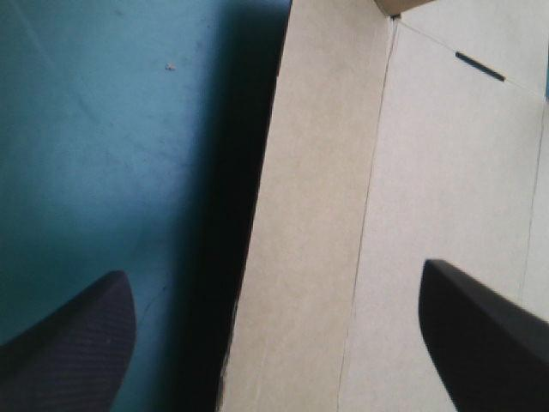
depth offset the spot at pixel (397, 223) relative to the spot at pixel (167, 371) - 6.9 cm
depth offset the spot at pixel (186, 130) relative to the spot at pixel (61, 57) - 2.7 cm
depth offset the spot at pixel (224, 317) relative to the spot at pixel (74, 38) - 3.7 cm
3D distance between the spot at pixel (61, 57) and the spot at pixel (186, 130) - 5.6 cm
the spot at pixel (190, 27) camera range - 19.4 cm
